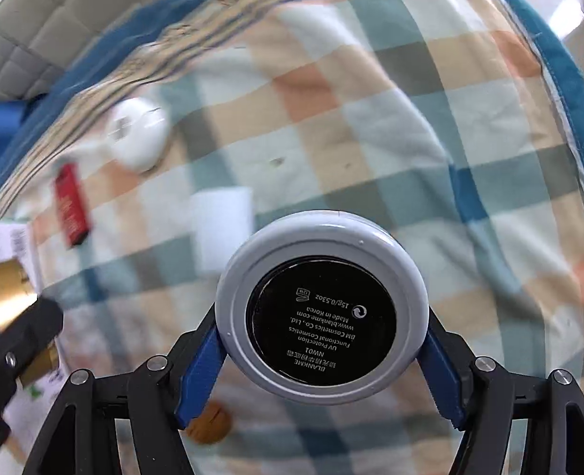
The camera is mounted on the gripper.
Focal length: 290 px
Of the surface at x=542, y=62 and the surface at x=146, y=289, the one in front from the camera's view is the surface at x=542, y=62.
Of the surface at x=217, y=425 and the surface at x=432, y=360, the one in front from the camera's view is the surface at x=432, y=360.
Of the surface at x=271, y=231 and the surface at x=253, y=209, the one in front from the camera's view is the surface at x=271, y=231.
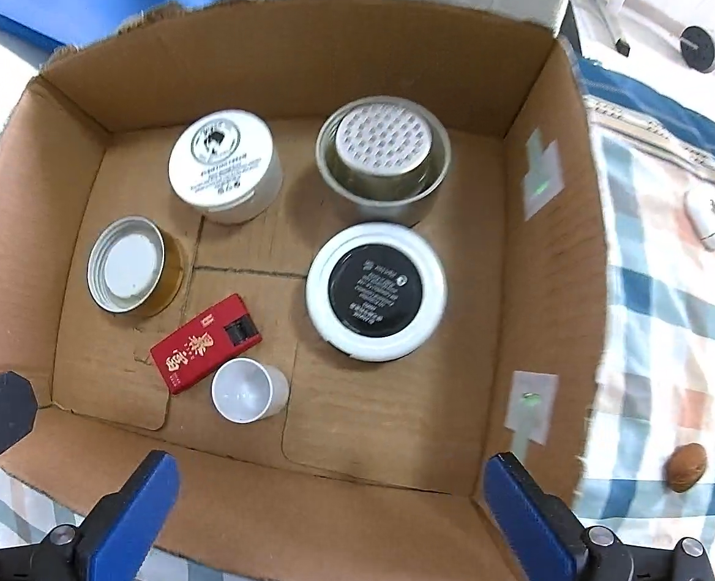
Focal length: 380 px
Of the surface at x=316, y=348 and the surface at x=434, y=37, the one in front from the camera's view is the surface at x=434, y=37.
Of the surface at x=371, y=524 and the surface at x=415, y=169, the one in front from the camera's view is the surface at x=371, y=524.
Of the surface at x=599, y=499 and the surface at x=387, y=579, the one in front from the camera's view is the surface at x=387, y=579.
